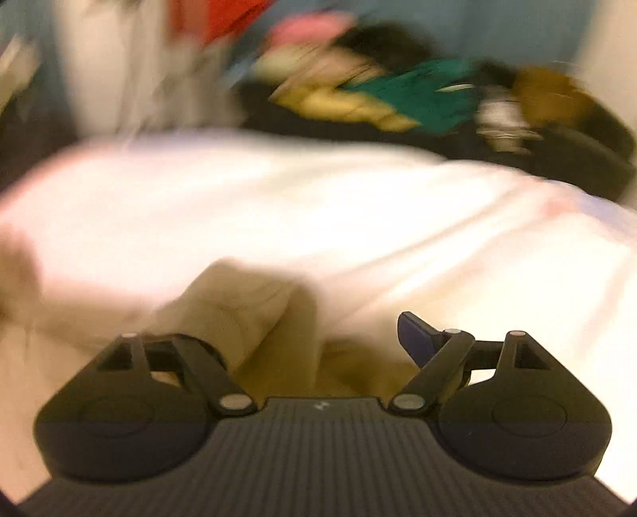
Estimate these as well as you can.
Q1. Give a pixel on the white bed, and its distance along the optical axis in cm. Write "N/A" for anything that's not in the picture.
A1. (398, 223), 21.1 centimeters

